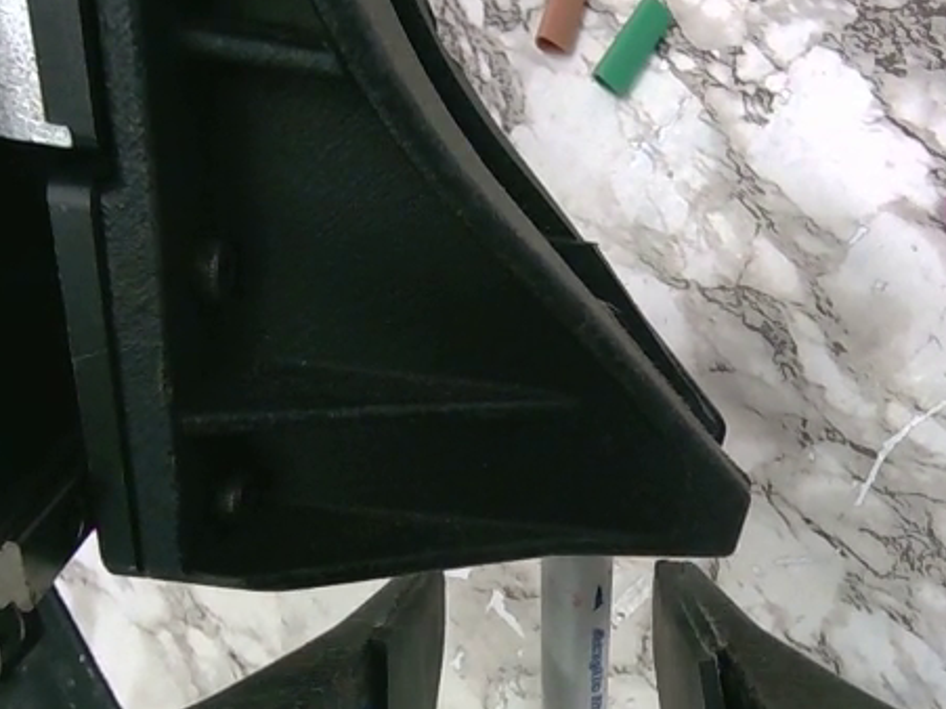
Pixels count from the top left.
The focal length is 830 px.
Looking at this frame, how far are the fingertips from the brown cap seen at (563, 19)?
around 22.0 centimeters
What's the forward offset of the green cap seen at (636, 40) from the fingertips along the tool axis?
around 20.2 centimeters
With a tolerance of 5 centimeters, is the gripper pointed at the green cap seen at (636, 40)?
yes
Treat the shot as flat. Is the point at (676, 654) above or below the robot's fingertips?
below
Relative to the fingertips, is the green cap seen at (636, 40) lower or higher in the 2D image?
higher
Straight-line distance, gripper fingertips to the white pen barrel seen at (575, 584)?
around 1.2 centimeters
